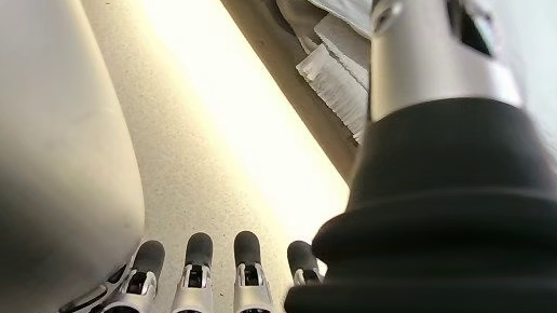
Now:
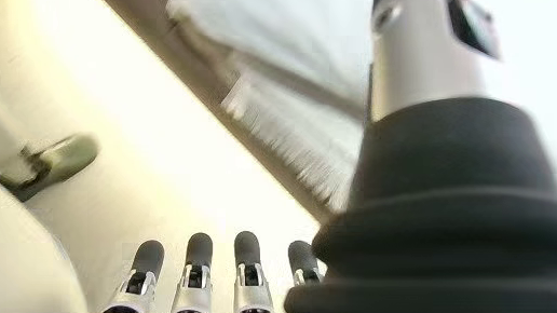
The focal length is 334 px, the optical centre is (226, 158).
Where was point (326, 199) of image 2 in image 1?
hidden
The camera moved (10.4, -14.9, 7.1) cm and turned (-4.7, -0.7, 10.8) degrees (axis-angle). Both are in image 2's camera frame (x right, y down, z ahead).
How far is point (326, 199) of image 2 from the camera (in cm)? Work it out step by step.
Match in image 1: hidden, so can't triangulate
Depth by eye: about 50.0 cm
